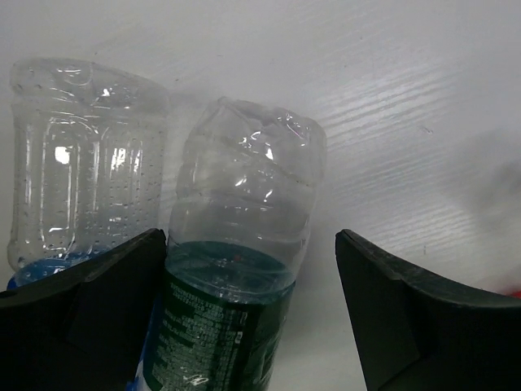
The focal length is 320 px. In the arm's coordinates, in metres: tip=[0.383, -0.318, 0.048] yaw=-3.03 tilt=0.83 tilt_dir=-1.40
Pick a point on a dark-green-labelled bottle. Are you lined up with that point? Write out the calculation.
Dark-green-labelled bottle: at (232, 268)
Going straight down, the gripper lands at: (254, 228)
Gap right in the image ~ -0.005 m
Gap up in the image ~ -0.008 m
Image right, in the arm's axes = (cos(yaw), sin(yaw)) = (cos(-3.03), sin(-3.03)) = (-0.994, -0.111)
Image up, in the arm's axes = (-sin(yaw), cos(yaw)) = (0.111, -0.994)
Move = gap right * image right + gap up * image up = -0.005 * (-0.994, -0.111) + (-0.008) * (0.111, -0.994) = (0.004, 0.009) m
New position = tip + move = (0.383, -0.318) + (0.004, 0.009) = (0.387, -0.309) m
Distance to move = sqrt(0.004**2 + 0.009**2) = 0.010 m
Lined up (within 0.02 m)? 0.010 < 0.02, so yes
